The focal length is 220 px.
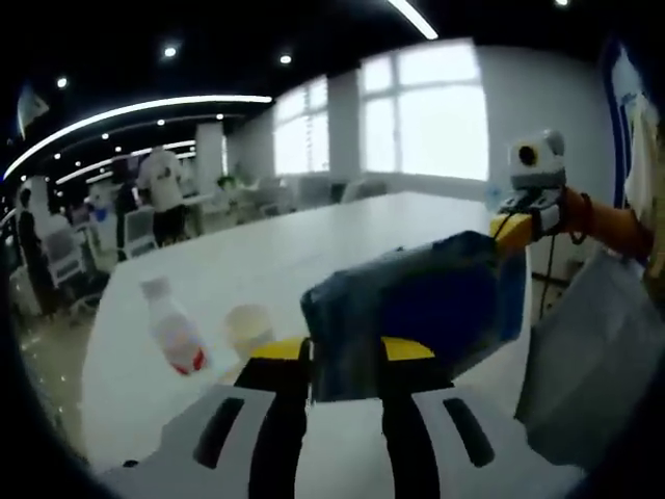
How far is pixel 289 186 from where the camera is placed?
278.7 centimetres

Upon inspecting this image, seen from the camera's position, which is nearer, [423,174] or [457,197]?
[457,197]

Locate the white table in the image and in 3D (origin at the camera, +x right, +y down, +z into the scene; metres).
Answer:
(343, 238), at (0.008, -0.020, 0.784)

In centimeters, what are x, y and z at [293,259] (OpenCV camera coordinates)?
(-13.6, 4.3, 61.8)

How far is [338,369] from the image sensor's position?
10.6 centimetres

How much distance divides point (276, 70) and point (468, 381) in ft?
14.85

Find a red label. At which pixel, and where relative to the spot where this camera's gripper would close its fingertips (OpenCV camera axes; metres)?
(197, 361), offset (-0.151, 0.074, 0.050)

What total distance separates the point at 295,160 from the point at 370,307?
4.24 m

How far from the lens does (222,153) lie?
4.84 m

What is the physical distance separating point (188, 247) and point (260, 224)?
0.39m

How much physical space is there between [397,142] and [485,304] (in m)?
2.74

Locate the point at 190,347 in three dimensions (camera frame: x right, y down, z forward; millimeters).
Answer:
(-156, 107, 170)

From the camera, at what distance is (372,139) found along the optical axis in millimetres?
2706

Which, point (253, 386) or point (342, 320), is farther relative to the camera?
point (342, 320)

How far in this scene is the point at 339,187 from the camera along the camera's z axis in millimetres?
2626

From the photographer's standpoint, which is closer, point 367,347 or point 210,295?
point 367,347

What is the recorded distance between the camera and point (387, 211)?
1207 millimetres

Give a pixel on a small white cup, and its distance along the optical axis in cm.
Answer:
[250,327], 23.6 cm

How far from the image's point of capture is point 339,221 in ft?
3.30

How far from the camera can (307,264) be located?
1.919ft

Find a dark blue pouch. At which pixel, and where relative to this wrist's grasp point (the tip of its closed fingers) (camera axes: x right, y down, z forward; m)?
[426,301], offset (0.054, -0.016, -0.001)
